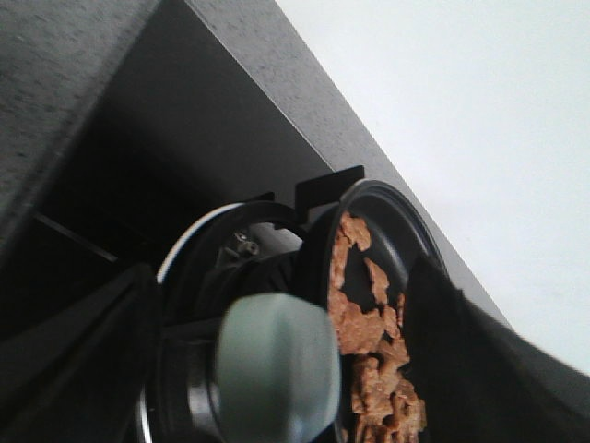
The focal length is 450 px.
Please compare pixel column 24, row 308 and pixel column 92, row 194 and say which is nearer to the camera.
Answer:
Pixel column 24, row 308.
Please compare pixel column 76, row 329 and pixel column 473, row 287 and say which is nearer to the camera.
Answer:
Pixel column 76, row 329.
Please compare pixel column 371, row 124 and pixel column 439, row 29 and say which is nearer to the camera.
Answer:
Pixel column 439, row 29.
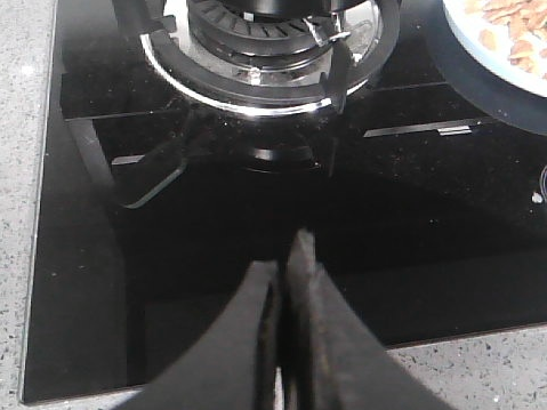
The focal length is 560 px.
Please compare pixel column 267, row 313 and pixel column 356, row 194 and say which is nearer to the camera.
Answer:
Pixel column 267, row 313.
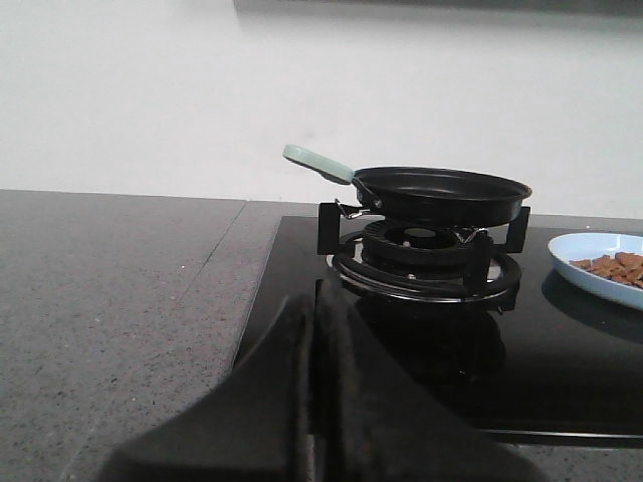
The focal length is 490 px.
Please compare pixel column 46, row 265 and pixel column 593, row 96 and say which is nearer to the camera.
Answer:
Pixel column 46, row 265.
